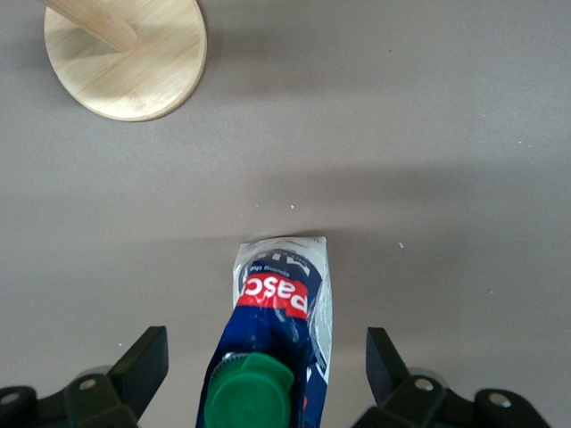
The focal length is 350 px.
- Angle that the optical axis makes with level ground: 81 deg
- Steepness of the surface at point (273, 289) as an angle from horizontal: 62 deg
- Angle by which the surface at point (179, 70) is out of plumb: 89 deg
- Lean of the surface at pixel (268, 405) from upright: 83 deg
